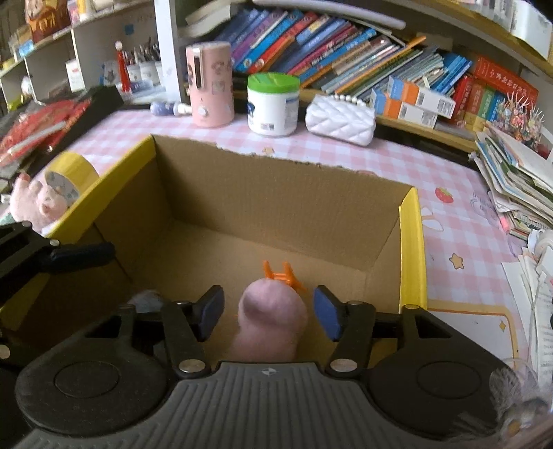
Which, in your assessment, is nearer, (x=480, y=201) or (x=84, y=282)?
(x=84, y=282)

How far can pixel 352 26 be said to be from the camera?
0.394 metres

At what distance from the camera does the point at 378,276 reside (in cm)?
21.3

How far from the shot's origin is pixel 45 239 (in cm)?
12.2

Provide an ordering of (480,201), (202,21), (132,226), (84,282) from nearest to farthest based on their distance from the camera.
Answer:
(84,282) → (132,226) → (480,201) → (202,21)

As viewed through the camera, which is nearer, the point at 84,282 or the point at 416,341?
the point at 416,341

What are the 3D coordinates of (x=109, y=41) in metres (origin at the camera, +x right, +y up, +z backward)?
(-0.569, 0.679, -0.614)

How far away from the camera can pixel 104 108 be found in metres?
0.552

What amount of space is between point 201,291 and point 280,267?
0.282 ft

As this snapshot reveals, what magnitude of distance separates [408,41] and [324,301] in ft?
1.900

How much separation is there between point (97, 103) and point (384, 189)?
70.8 cm

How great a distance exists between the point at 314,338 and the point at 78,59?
0.980 m

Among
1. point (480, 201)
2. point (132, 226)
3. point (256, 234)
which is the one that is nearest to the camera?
point (132, 226)

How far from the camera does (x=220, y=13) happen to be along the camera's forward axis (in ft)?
1.322

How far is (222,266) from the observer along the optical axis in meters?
0.271

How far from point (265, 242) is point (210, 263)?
0.065 meters

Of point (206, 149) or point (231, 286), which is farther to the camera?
point (231, 286)

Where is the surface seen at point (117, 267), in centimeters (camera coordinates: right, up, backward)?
(-14.7, -3.8, -22.3)

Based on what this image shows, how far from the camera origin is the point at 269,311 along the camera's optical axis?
17.8cm

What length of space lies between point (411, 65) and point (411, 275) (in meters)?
0.525

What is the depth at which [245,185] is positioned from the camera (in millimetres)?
232

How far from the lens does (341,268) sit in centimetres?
26.7

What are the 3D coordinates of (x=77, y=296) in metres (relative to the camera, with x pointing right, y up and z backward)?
(-0.161, -0.058, -0.172)
